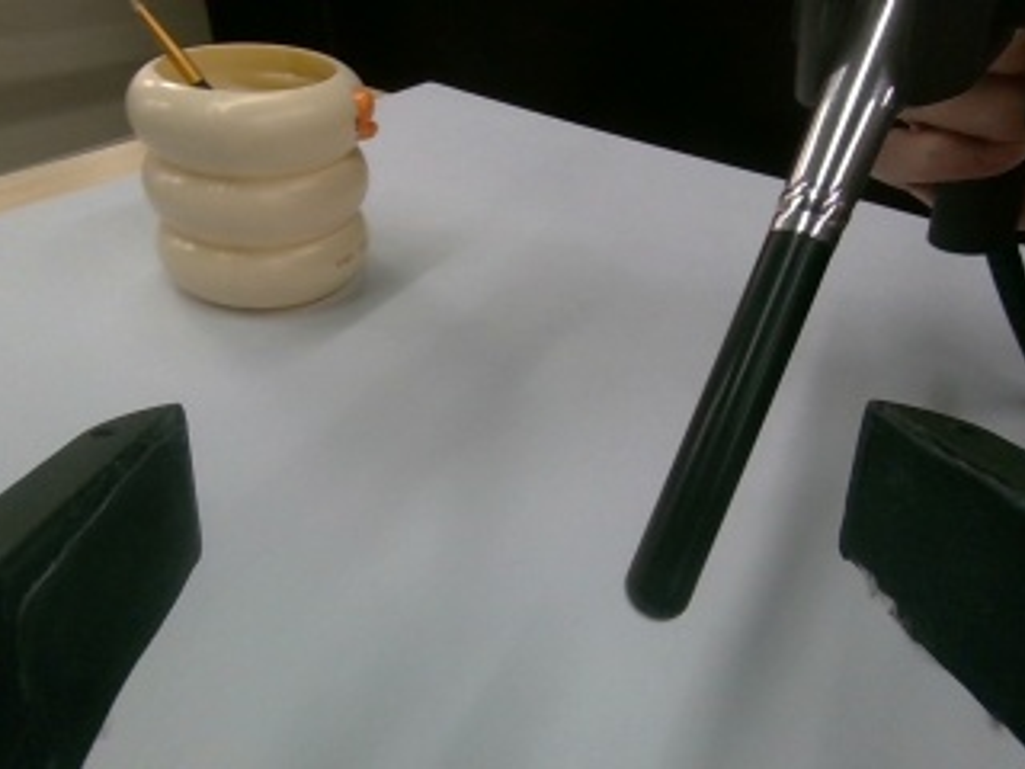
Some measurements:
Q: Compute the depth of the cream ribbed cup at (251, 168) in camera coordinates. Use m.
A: 0.284m
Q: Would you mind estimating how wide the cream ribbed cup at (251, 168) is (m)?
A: 0.098m
